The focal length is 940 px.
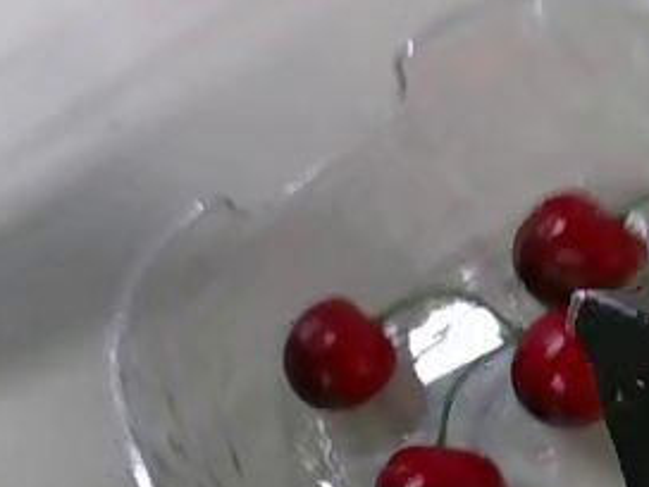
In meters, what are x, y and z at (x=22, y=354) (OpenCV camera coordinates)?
(-0.112, 0.041, 0.333)

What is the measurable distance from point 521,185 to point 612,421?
0.184 m

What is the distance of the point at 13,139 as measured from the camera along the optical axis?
0.391 meters

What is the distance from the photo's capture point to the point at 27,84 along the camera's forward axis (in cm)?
40.4

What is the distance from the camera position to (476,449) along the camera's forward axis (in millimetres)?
250

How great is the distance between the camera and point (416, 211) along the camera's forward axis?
29.1cm

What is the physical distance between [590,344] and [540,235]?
5.98 inches

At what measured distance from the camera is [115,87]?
14.88 inches

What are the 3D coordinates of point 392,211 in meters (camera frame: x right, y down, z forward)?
(0.019, -0.009, 0.295)

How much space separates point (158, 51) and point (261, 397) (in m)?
0.163

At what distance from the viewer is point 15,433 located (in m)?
0.318

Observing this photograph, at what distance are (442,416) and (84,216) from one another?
0.543 feet

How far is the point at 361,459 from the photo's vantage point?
262 mm

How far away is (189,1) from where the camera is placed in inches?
15.04

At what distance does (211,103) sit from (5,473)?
0.154 meters

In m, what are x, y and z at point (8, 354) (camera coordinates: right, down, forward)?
(-0.119, 0.042, 0.336)

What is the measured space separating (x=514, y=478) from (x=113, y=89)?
0.739 feet

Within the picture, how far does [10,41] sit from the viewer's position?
16.68 inches
